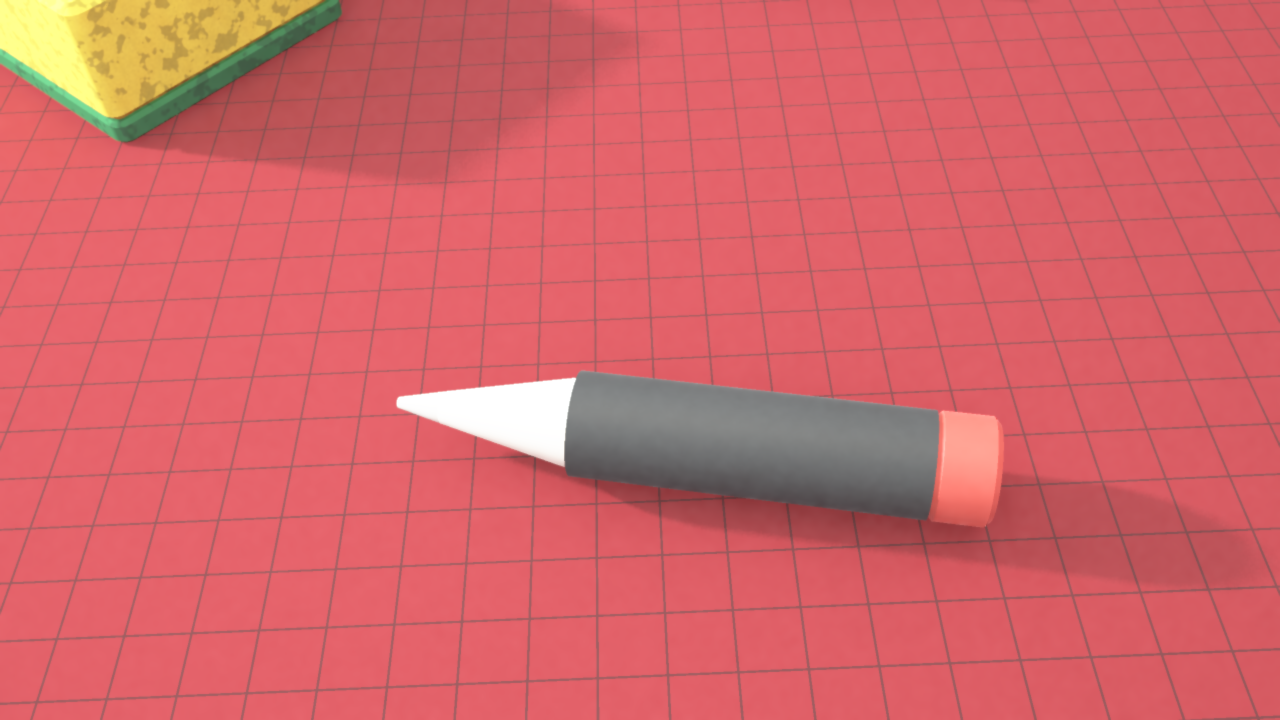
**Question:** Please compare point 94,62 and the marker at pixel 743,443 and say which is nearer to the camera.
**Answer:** marker at pixel 743,443

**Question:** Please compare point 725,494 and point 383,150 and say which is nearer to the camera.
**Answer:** point 725,494

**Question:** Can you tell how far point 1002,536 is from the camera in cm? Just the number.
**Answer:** 20.7

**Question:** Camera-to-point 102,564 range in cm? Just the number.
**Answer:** 21.0

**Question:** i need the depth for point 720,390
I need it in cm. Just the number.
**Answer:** 20.8

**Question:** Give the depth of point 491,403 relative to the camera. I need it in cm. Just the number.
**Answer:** 21.2

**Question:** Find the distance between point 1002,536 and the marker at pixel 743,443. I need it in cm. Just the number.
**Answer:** 4.8

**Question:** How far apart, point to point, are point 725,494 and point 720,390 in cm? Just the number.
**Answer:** 1.8

